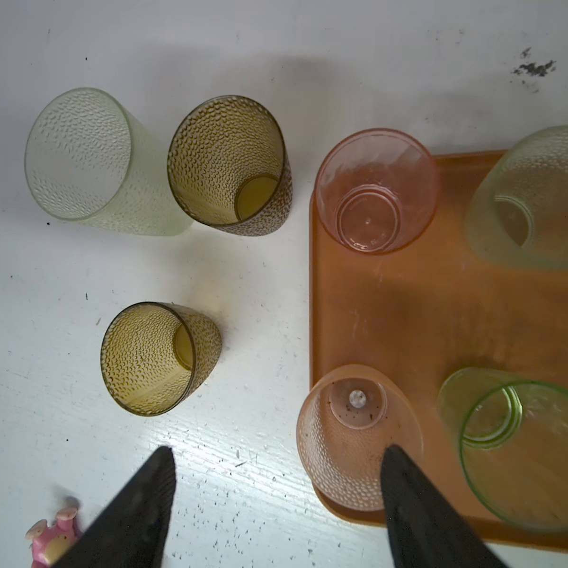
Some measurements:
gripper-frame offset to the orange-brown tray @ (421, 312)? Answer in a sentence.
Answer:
In the end effector's own frame, reaching the orange-brown tray @ (421, 312) takes a move of 0.116 m to the right, 0.050 m down and 0.155 m forward.
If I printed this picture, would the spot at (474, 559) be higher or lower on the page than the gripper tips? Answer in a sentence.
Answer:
In the picture, the spot at (474, 559) appears lower than the gripper tips.
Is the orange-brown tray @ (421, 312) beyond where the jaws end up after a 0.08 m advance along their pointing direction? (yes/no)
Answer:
Yes
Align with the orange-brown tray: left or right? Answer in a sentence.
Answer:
To grasp the orange-brown tray, the jaws have to slide right.
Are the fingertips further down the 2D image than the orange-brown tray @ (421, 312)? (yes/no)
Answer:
Yes.
